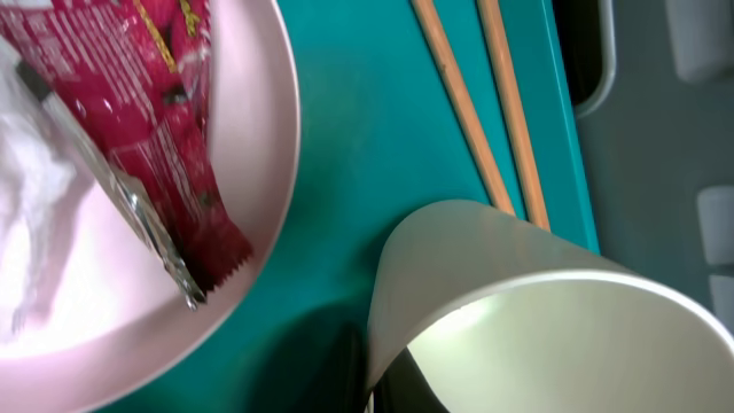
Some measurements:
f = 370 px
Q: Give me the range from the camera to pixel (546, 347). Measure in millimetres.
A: 123 millimetres
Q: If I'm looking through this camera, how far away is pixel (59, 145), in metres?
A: 0.103 metres
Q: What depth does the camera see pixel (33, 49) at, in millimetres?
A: 98 millimetres
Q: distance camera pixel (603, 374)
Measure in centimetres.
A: 10.5 centimetres
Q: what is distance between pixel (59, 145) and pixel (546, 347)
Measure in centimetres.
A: 16.0 centimetres
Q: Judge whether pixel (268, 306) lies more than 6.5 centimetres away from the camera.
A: yes
